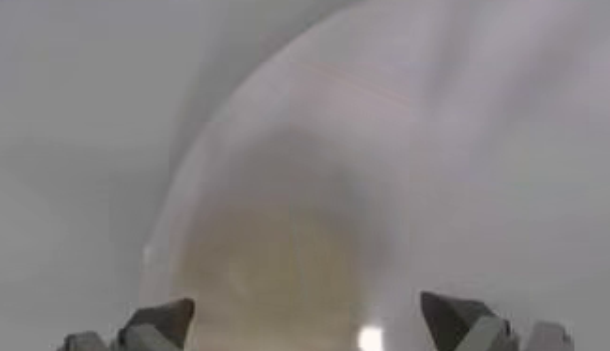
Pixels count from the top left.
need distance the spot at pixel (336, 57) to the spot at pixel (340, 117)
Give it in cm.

Approximately 2.7 cm.

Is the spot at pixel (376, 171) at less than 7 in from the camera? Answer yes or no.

No.

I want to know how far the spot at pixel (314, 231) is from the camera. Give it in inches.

Approximately 11.2 in.

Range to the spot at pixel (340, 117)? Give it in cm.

Approximately 27.8 cm.

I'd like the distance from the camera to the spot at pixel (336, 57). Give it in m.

Approximately 0.271 m.

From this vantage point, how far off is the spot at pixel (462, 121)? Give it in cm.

Approximately 28.0 cm.

